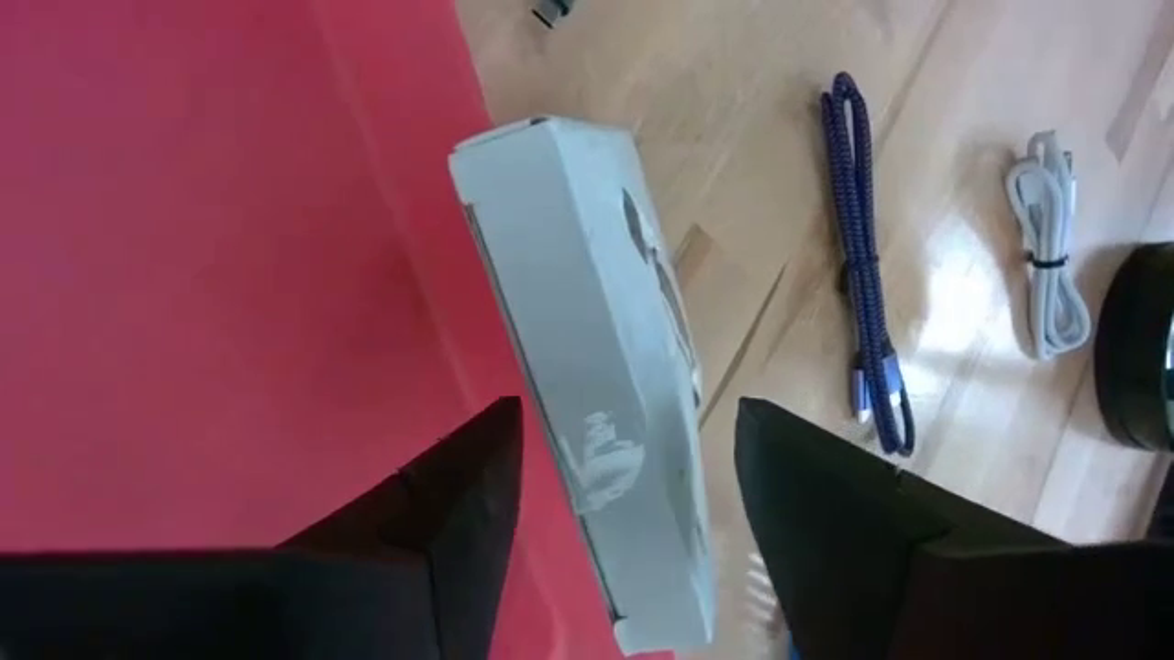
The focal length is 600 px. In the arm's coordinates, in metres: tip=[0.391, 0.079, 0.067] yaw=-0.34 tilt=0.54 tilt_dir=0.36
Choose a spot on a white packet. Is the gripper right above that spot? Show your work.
White packet: at (586, 367)
Where the gripper would land: (641, 426)
Error right in the image ≈ -0.020 m
Error up in the image ≈ 0.013 m
Image right, in the arm's axes = (cos(yaw), sin(yaw)) = (cos(-0.34), sin(-0.34)) = (0.943, -0.333)
Image up, in the arm's axes = (-sin(yaw), cos(yaw)) = (0.333, 0.943)
Move = error right × image right + error up × image up = -0.020 × (0.943, -0.333) + 0.013 × (0.333, 0.943) = (-0.015, 0.019) m
New position = tip + move = (0.391, 0.079) + (-0.015, 0.019) = (0.376, 0.098) m
Distance to move = √((-0.015)² + 0.019²) = 0.024 m
Lined up (within 0.02 m)? 0.024 ≥ 0.02, so no
